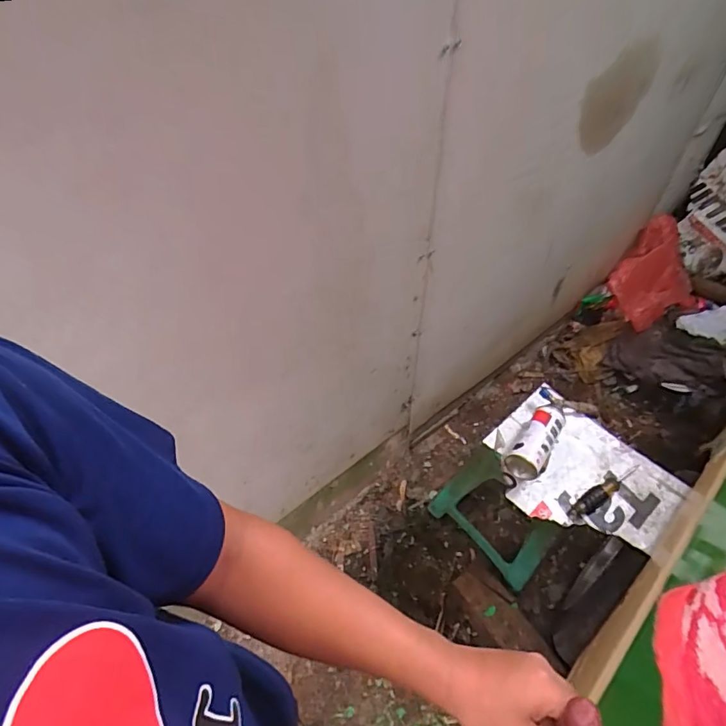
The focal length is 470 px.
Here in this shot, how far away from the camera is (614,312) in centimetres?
162.8

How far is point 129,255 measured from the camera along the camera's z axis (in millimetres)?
508

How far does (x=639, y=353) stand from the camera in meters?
1.522

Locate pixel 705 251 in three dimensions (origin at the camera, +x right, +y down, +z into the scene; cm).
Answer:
(124.3, -40.4, 171.0)

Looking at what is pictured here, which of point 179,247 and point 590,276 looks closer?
point 179,247

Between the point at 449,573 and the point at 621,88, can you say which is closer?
the point at 621,88

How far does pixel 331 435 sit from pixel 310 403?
0.538 feet

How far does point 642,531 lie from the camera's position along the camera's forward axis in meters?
0.892

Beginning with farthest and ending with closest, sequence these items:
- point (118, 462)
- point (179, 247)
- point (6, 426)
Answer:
point (179, 247)
point (118, 462)
point (6, 426)

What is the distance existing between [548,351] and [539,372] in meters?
0.107

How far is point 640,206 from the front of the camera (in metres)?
1.483

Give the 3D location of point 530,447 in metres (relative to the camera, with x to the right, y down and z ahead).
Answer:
(0.324, 0.164, 0.913)

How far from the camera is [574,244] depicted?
1321 millimetres

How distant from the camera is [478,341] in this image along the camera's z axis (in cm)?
129.4

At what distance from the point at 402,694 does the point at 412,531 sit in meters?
0.386

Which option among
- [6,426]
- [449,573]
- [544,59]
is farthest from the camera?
[449,573]

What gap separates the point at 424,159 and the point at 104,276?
479 millimetres

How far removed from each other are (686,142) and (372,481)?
146.8 cm

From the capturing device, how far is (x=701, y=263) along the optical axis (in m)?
1.716

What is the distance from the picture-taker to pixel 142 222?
456 millimetres

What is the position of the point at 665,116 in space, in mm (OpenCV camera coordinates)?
(793, -647, 1235)

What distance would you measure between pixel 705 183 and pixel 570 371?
2.788ft

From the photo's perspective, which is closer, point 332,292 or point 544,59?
point 332,292
